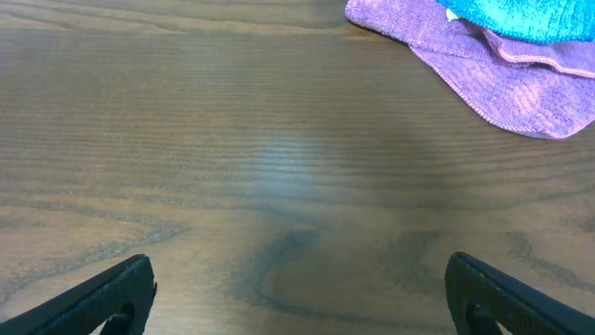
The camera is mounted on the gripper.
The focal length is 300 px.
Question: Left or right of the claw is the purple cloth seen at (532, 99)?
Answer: right

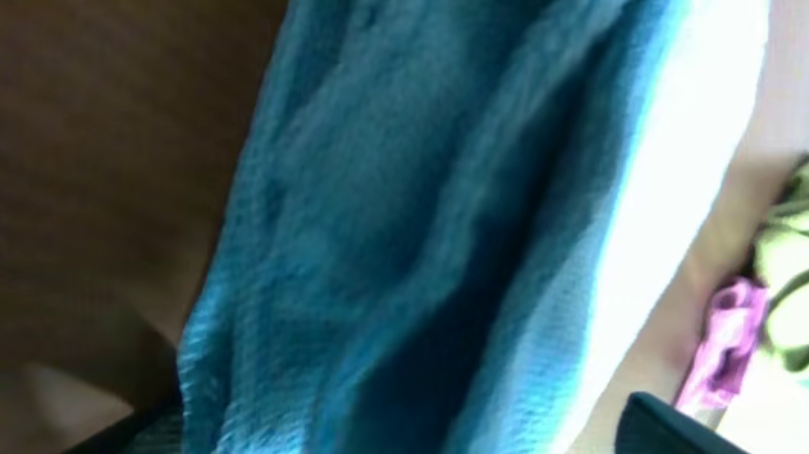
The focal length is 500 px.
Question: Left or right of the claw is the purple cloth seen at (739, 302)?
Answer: right

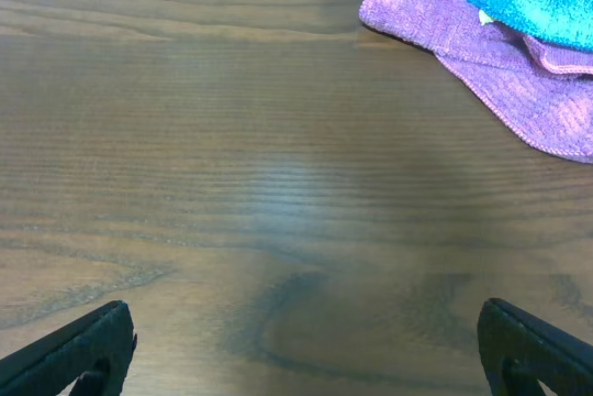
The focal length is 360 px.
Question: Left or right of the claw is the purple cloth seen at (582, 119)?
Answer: right

